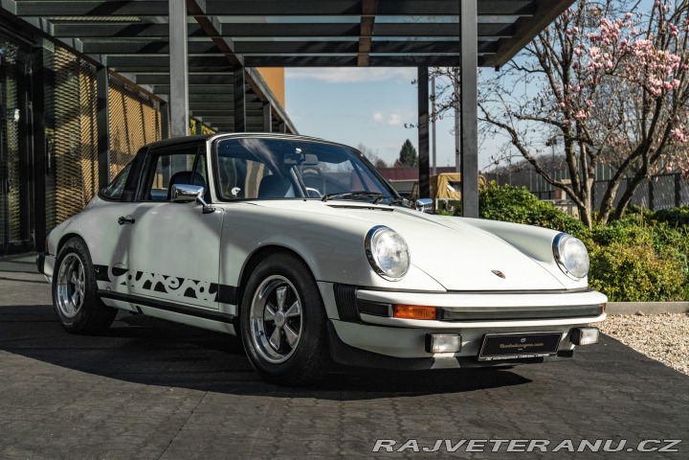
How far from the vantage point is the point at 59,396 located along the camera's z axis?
4586 millimetres

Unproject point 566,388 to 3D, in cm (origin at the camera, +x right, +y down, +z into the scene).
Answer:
(132, 94, 505)

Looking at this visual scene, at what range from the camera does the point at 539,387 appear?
5074mm

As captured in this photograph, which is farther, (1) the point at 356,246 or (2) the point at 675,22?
(2) the point at 675,22

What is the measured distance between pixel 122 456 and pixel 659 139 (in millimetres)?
17529

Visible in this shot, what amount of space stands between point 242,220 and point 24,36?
9776mm

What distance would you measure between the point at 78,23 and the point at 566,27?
7886mm

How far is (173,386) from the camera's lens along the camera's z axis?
487 centimetres

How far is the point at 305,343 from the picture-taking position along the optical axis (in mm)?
4598

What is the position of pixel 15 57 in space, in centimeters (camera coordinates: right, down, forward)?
(-512, -268, 1326)

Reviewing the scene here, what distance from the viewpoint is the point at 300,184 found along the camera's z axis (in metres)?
5.67

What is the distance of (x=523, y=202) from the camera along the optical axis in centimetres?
1156

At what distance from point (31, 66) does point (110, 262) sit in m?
8.72

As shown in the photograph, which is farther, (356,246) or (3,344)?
(3,344)

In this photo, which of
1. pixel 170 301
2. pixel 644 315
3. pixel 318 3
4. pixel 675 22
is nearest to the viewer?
pixel 170 301

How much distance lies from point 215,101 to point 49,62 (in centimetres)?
710

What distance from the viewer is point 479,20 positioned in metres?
11.9

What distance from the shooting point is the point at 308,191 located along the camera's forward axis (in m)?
5.64

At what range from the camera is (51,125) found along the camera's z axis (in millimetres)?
14211

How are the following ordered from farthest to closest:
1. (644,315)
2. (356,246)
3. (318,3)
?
(318,3), (644,315), (356,246)

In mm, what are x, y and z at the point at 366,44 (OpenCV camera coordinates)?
(337, -2901, 13336)

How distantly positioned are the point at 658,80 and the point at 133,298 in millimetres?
9337

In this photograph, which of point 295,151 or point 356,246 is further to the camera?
point 295,151
